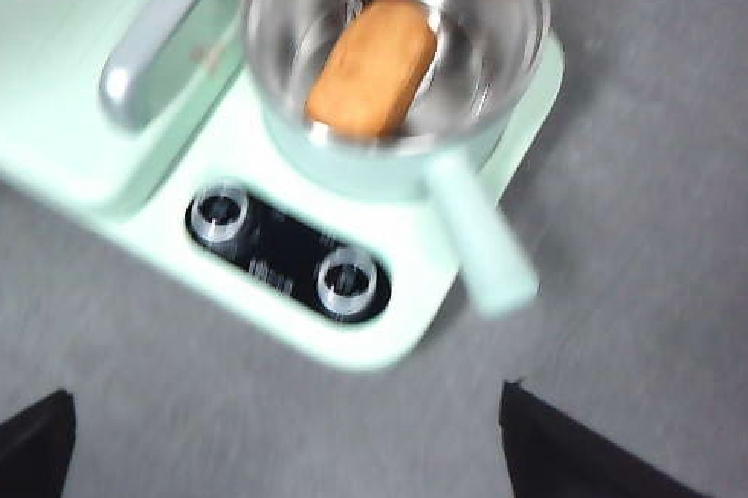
**The orange-brown potato at pixel (370, 64), left or right of the fingertips, and how much?**
Right 0.041 metres

**gripper axis vs the steel pot at pixel (458, 34): inside 0.048 metres? Write 1 for yes and 0 for no.**
0

**In the direction the gripper is pointing, how far off is the steel pot at pixel (458, 34)?**
0.293 metres

**In the gripper's frame, where vertically is the orange-brown potato at pixel (370, 64) compared with the gripper's line of pointing?**
Up 0.032 metres

